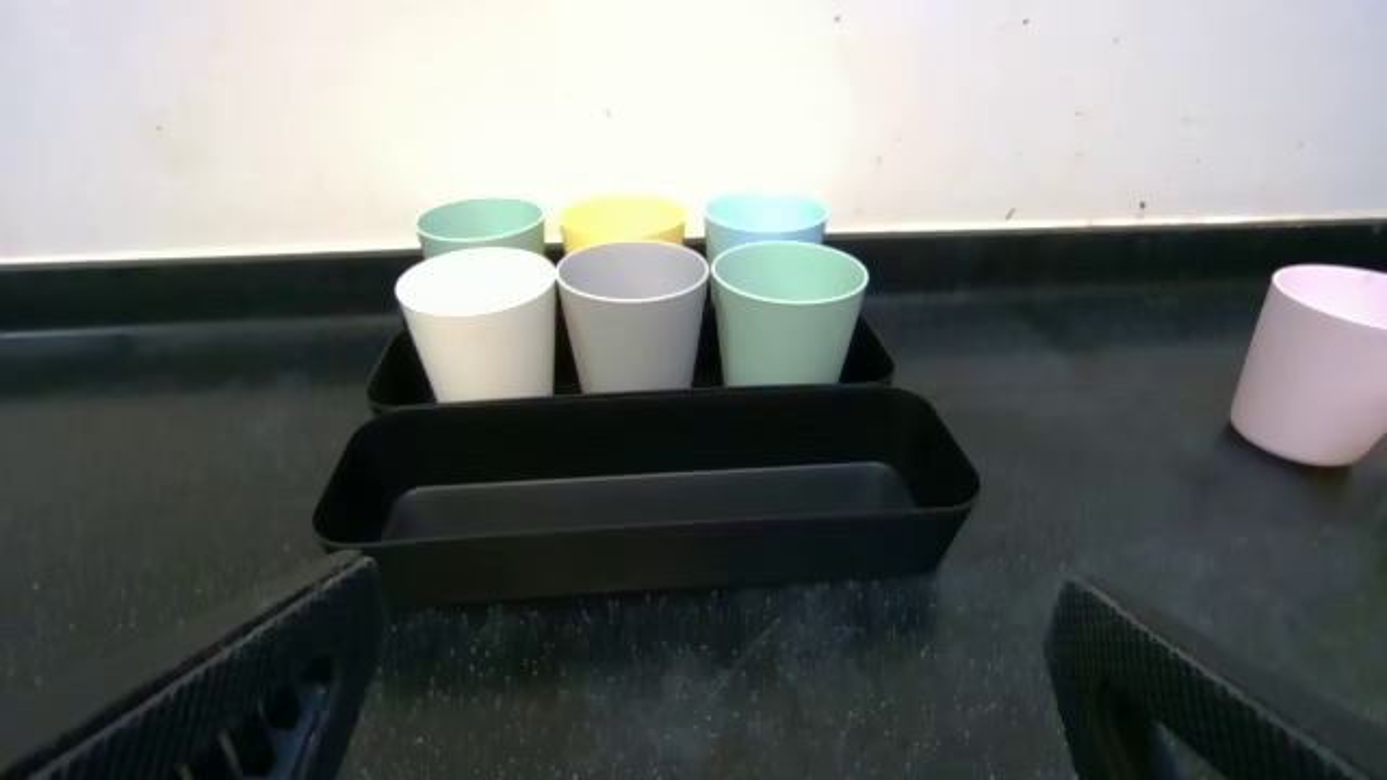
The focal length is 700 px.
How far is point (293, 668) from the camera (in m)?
0.077
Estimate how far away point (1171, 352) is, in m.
0.475
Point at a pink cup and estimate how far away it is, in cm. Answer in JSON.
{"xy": [1314, 365], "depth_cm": 34.4}
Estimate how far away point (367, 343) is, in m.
0.485
